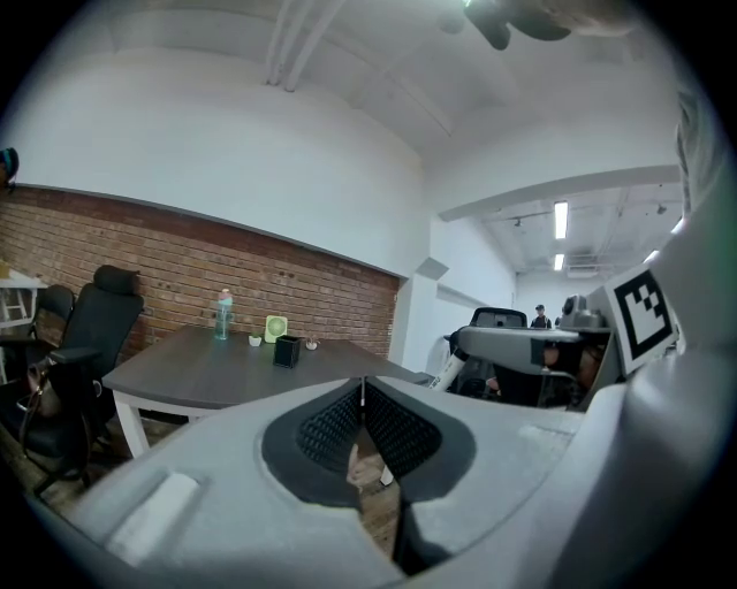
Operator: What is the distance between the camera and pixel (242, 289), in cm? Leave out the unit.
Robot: 100.5
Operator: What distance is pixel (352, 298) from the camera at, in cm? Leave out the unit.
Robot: 149.5
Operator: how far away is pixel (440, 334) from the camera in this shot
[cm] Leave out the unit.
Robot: 228.1
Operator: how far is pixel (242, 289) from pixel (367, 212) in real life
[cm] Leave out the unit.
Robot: 114.7
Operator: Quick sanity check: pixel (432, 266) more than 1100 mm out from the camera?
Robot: yes
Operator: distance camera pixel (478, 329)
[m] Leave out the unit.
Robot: 0.135
